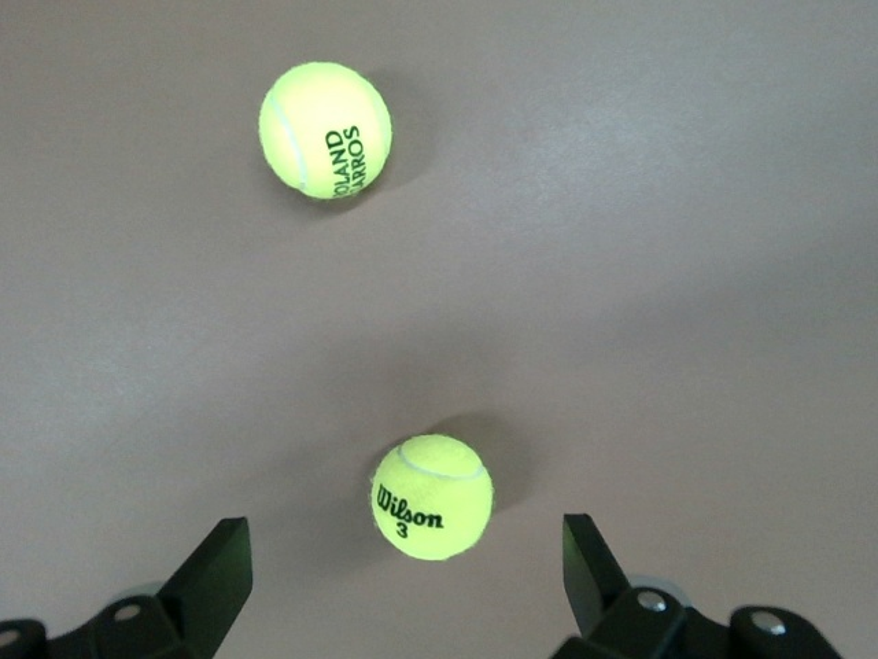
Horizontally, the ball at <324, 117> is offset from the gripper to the left.
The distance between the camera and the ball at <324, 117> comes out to 25 cm.
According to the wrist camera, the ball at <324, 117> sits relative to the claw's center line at 15 cm up.
